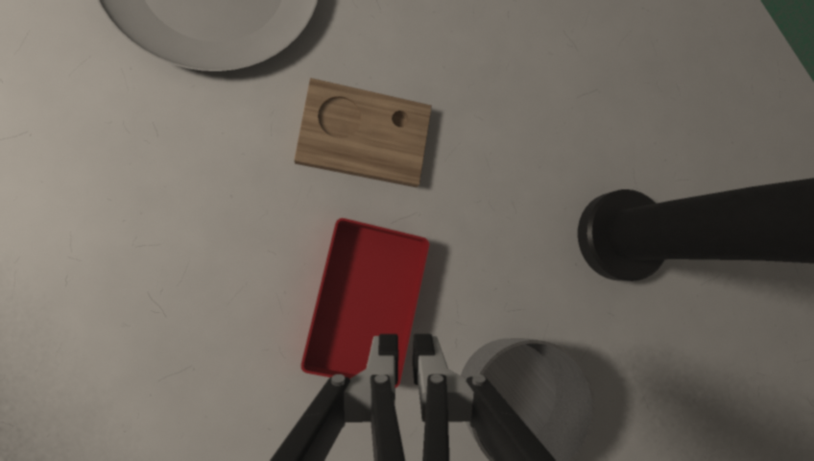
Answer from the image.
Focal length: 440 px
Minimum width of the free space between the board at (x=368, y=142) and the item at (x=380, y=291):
43 mm
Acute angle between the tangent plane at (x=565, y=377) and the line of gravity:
8°
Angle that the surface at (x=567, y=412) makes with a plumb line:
7°
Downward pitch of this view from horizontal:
78°
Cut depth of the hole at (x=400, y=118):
10 mm
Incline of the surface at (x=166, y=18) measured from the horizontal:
1°
